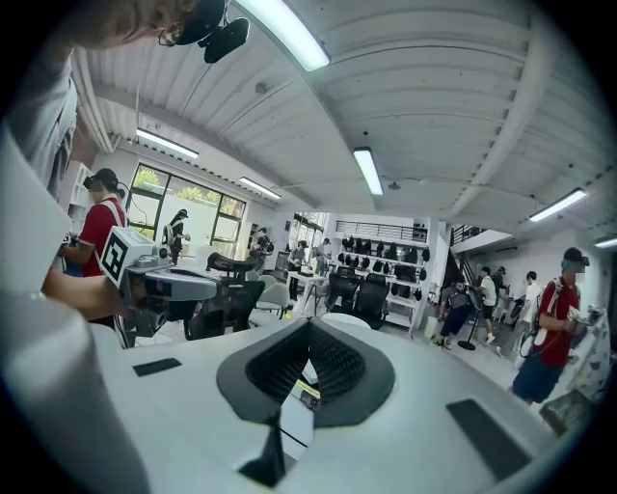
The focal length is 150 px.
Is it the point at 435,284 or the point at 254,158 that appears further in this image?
the point at 435,284

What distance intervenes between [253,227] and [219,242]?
122.0 centimetres

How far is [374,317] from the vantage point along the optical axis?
6.997 feet

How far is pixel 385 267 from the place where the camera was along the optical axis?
2859mm

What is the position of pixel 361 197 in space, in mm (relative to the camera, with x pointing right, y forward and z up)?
(1281, 3407, 1194)

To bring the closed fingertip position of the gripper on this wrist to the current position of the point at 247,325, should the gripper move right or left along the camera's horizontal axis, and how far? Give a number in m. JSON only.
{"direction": "left", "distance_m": 0.529}

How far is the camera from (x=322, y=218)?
540.6 cm

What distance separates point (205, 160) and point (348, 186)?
3367 mm

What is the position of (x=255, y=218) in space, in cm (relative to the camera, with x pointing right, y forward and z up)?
(-179.5, 468.7, 90.3)

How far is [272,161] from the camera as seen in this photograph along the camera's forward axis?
8.550 feet

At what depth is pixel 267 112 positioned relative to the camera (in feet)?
4.648

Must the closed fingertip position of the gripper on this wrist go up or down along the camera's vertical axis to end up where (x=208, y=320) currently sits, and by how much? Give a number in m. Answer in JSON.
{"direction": "down", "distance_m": 0.480}

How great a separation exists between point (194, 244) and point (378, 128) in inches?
195.27

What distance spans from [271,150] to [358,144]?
1.452 m

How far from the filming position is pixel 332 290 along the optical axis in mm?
2378

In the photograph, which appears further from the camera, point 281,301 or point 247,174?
point 247,174

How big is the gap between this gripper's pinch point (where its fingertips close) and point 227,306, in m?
1.054

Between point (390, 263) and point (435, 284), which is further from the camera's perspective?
point (435, 284)

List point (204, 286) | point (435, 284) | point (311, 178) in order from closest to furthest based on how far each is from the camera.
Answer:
point (204, 286) < point (311, 178) < point (435, 284)

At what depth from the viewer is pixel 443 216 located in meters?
2.677

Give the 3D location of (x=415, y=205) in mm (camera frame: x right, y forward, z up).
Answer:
(2609, 3078, 974)

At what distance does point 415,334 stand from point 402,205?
3.036 meters

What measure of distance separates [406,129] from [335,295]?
256.7cm

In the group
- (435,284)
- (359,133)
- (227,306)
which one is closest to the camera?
(227,306)

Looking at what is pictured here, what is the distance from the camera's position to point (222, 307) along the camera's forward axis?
88.2 centimetres

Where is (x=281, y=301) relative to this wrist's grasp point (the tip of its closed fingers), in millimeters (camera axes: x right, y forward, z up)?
(-334, 1626, -647)

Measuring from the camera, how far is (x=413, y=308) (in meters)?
2.918
